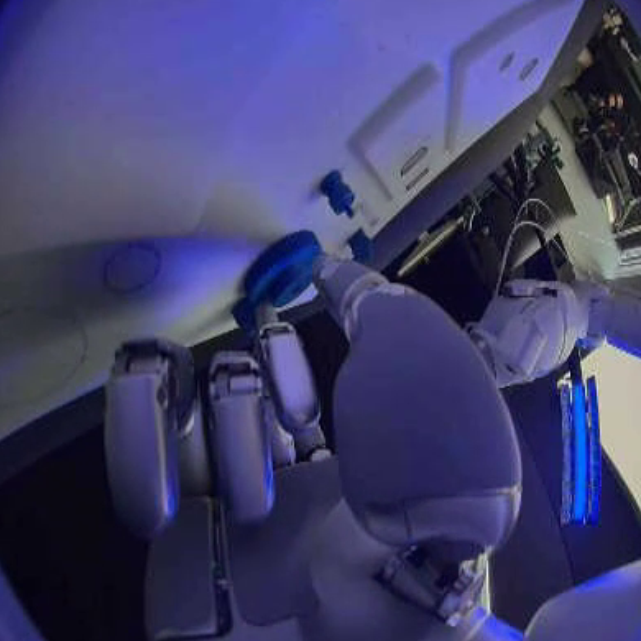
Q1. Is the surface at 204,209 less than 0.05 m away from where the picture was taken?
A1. no

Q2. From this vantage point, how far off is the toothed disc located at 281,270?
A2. 14.2 cm

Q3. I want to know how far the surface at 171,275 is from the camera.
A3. 8.9 cm

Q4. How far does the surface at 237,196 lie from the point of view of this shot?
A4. 8.2 cm

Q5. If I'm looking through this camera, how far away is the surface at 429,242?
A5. 144.3 cm

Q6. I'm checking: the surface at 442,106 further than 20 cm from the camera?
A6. no

